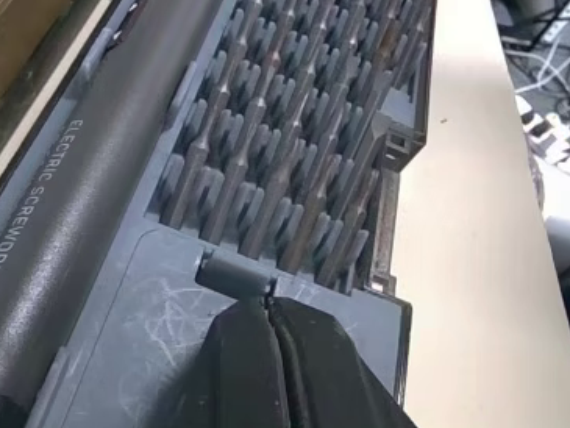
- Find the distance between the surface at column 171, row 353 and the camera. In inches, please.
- Around 3.8 inches
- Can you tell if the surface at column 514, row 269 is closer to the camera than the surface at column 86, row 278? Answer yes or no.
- No
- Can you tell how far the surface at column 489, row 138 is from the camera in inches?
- Around 7.7 inches
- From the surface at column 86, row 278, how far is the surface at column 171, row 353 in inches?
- Around 0.7 inches
